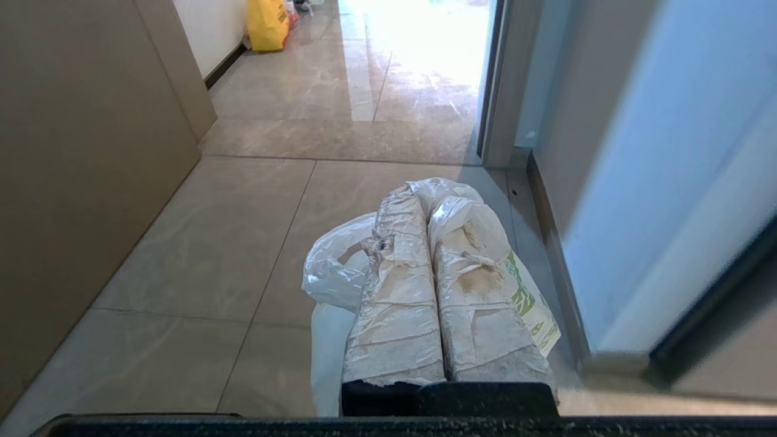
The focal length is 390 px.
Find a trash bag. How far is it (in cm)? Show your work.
Pixel: (260, 35)
Endpoints: (247, 25), (289, 25)
Size in the image = 289 - 247 = 42 px
Actual size: about 20.5 cm
Distance = focal length * actual size / size in the image = 390 * 20.5 / 42 = 190.4 cm
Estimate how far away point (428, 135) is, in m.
1.40
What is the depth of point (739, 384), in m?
0.68
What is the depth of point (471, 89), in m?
1.64
